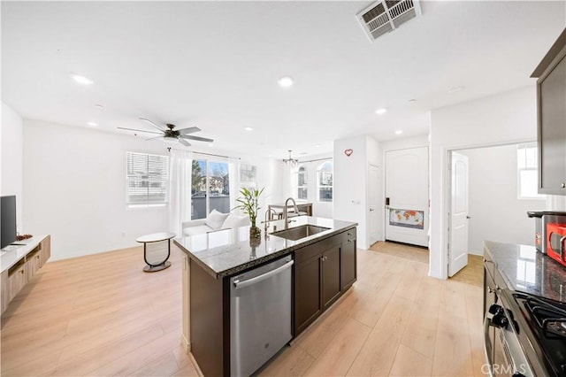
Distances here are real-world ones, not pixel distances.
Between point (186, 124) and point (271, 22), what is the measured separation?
9.59 feet

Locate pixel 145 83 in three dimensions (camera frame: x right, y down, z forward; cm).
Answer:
(-161, -123, 226)

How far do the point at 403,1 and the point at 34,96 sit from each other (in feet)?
14.2

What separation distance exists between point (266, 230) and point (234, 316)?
1081 mm

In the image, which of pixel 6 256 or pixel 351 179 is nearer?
pixel 6 256

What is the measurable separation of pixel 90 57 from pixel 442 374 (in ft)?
13.2

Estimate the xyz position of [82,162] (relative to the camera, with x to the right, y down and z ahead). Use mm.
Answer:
(-4154, -541, 4012)

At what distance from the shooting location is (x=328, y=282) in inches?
85.4

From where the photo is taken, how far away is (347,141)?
475 cm

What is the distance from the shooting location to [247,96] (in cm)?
258

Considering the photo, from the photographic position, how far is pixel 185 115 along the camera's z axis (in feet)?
10.8

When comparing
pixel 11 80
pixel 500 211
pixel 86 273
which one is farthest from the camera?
pixel 500 211

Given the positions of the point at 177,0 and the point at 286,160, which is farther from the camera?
the point at 286,160

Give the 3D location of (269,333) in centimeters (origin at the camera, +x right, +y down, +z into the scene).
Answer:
(-11, 114, 152)

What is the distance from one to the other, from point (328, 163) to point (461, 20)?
19.5ft

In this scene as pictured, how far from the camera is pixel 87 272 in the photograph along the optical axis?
3.25 m

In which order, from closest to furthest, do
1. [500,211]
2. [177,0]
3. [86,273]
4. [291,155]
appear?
[177,0], [86,273], [500,211], [291,155]

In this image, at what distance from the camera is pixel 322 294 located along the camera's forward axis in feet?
6.79

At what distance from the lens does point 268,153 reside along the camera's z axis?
22.5 ft

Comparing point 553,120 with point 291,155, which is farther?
point 291,155

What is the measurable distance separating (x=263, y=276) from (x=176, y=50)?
2059 millimetres

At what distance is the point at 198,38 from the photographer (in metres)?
1.58

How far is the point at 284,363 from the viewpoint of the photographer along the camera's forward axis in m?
1.61
